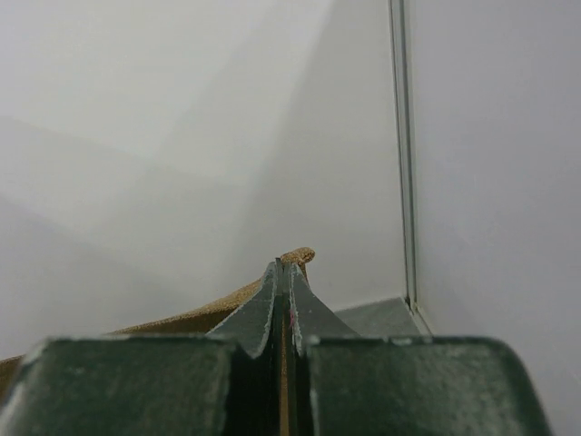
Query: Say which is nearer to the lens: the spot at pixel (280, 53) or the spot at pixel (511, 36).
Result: spot at pixel (511, 36)
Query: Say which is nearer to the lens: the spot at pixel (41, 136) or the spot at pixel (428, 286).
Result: spot at pixel (41, 136)
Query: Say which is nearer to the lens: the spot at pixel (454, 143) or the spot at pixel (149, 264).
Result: spot at pixel (454, 143)
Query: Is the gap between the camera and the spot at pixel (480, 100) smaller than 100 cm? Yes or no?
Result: Yes
